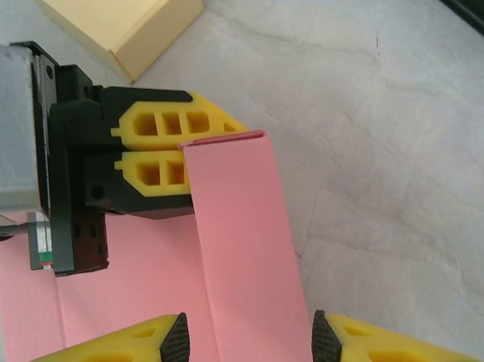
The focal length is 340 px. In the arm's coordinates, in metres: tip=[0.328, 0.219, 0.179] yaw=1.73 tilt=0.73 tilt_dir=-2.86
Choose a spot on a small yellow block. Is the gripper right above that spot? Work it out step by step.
Small yellow block: pixel (127, 33)
Spot straight below the gripper: (262, 320)
Offset right in the image ≈ -0.116 m
Offset up in the image ≈ 0.228 m
Image right, in the arm's axes = (cos(yaw), sin(yaw)) = (cos(1.73), sin(1.73)) = (-0.159, 0.987)
Image up, in the arm's axes = (-sin(yaw), cos(yaw)) = (-0.987, -0.159)
Move = offset right · image right + offset up · image up = -0.116 · (-0.159, 0.987) + 0.228 · (-0.987, -0.159) = (-0.207, -0.151) m
Target = tip + move = (0.328, 0.219) + (-0.207, -0.151) = (0.121, 0.068) m
Length of the move = √((-0.207)² + (-0.151)²) = 0.256 m
Lined up (within 0.02 m)? 0.256 ≥ 0.02, so no
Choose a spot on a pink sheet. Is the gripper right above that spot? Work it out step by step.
Pink sheet: pixel (240, 298)
Spot straight below the gripper: (262, 320)
Offset right in the image ≈ -0.009 m
Offset up in the image ≈ 0.009 m
Image right, in the arm's axes = (cos(yaw), sin(yaw)) = (cos(1.73), sin(1.73)) = (-0.159, 0.987)
Image up, in the arm's axes = (-sin(yaw), cos(yaw)) = (-0.987, -0.159)
Move = offset right · image right + offset up · image up = -0.009 · (-0.159, 0.987) + 0.009 · (-0.987, -0.159) = (-0.007, -0.010) m
Target = tip + move = (0.328, 0.219) + (-0.007, -0.010) = (0.321, 0.209) m
Length of the move = √((-0.007)² + (-0.010)²) = 0.012 m
Lined up (within 0.02 m)? 0.012 < 0.02, so yes
